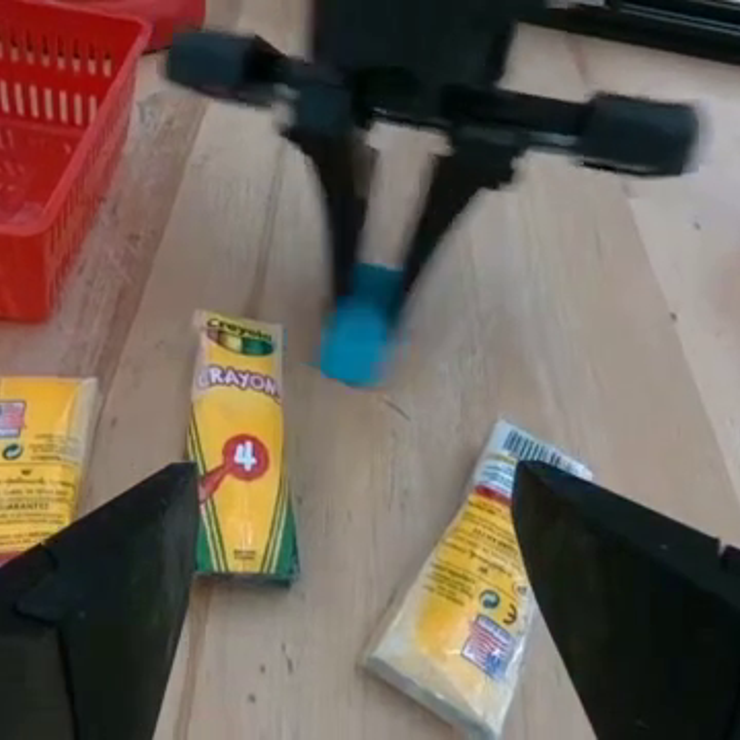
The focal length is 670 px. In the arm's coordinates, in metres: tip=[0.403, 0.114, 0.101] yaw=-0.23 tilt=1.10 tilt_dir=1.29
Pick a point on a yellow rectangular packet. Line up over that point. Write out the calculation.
Yellow rectangular packet: at (235, 428)
Spot straight below the gripper: (293, 688)
Gap right in the picture ≈ -0.021 m
Gap up in the picture ≈ 0.067 m
Picture right, in the arm's axes = (cos(yaw), sin(yaw)) = (cos(-0.23), sin(-0.23)) = (0.974, -0.228)
Picture up, in the arm's axes = (-sin(yaw), cos(yaw)) = (0.228, 0.974)
Move = gap right * picture right + gap up * picture up = -0.021 * (0.974, -0.228) + 0.067 * (0.228, 0.974) = (-0.005, 0.070) m
New position = tip + move = (0.403, 0.114) + (-0.005, 0.070) = (0.398, 0.184) m
Length of the move = sqrt((-0.005)^2 + 0.070^2) = 0.070 m
Lined up before the move (within 0.02 m)? 0.070 >= 0.02, so no
